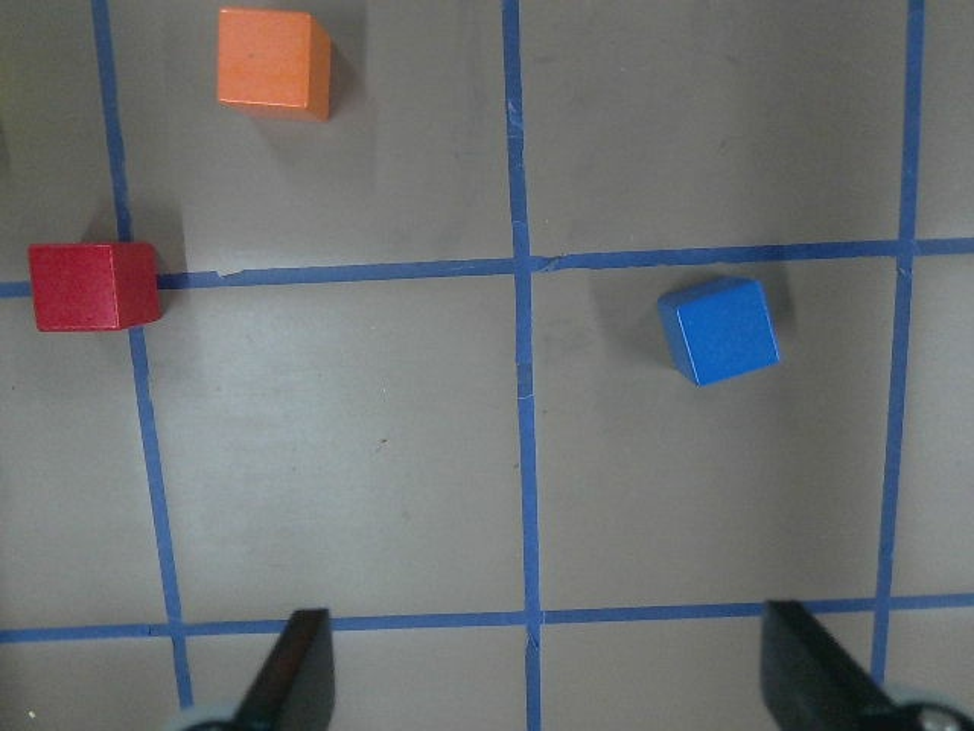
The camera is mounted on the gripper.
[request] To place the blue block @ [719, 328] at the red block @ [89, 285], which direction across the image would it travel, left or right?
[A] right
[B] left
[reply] [B] left
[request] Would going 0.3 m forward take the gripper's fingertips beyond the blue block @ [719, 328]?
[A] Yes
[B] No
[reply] [A] Yes
